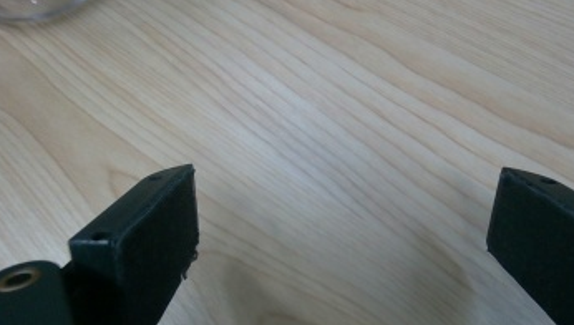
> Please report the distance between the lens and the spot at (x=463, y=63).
It's 14.9 cm away.
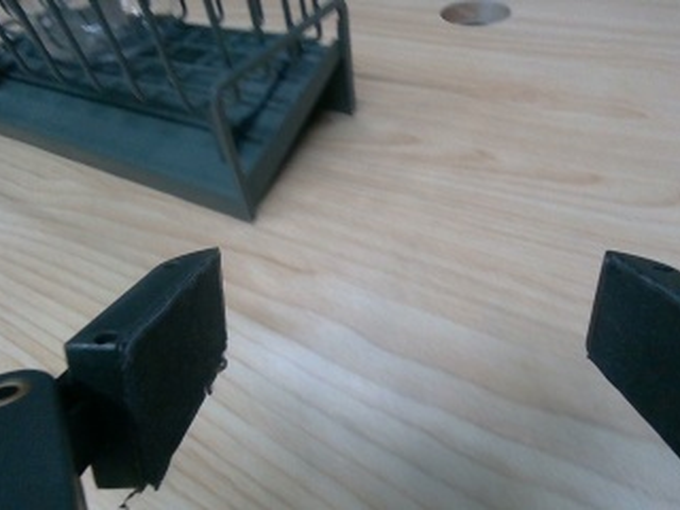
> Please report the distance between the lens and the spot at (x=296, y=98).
It's 20.9 cm away.
